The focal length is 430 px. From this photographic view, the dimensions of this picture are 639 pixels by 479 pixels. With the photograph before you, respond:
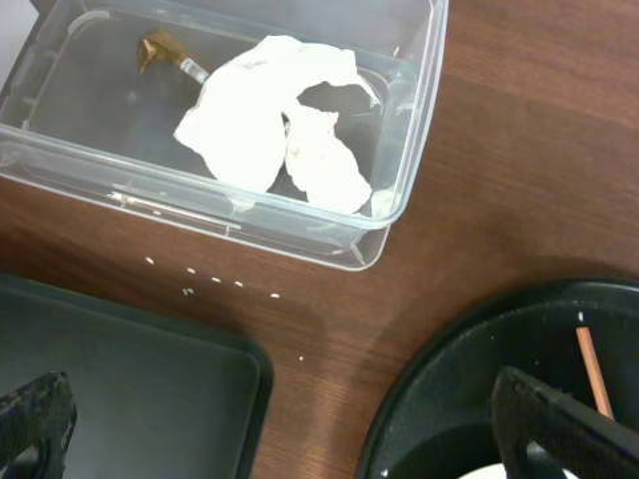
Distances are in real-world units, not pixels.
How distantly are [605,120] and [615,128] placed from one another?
1.1cm

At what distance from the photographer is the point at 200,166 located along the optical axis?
1.130 feet

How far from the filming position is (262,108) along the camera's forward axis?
0.32 metres

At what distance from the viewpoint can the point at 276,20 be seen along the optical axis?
376mm

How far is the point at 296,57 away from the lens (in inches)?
13.08

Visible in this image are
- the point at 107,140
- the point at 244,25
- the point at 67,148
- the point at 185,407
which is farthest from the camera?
the point at 244,25

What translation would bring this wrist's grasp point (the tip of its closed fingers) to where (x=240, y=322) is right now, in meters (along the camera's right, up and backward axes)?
(-0.051, -0.028, -0.224)

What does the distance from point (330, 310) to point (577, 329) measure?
0.19 meters

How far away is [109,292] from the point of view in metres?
0.31

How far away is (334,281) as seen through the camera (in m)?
0.33

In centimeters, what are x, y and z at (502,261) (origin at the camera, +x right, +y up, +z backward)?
(14.3, -1.7, -35.2)

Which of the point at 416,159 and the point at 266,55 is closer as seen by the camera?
the point at 416,159

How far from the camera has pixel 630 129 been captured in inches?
15.57

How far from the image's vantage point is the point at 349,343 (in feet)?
1.06

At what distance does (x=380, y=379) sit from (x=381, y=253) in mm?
95

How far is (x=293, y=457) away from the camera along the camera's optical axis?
29.9cm

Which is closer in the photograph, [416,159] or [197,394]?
[416,159]

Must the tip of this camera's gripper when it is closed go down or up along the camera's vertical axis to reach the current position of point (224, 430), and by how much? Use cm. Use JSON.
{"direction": "down", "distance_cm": 10.0}

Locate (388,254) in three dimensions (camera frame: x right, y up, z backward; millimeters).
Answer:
(53, -12, -344)

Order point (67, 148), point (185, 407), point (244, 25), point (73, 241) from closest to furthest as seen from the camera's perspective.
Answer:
point (67, 148), point (185, 407), point (73, 241), point (244, 25)

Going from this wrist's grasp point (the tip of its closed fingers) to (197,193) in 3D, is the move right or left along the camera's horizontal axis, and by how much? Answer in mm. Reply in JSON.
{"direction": "left", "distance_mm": 76}

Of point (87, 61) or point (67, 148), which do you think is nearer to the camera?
point (67, 148)

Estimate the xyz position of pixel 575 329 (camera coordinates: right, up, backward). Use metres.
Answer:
(0.193, -0.068, -0.340)

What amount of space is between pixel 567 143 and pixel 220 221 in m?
0.30

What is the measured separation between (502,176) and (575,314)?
122mm

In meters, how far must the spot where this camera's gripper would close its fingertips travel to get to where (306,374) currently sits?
0.23

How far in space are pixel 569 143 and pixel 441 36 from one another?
184mm
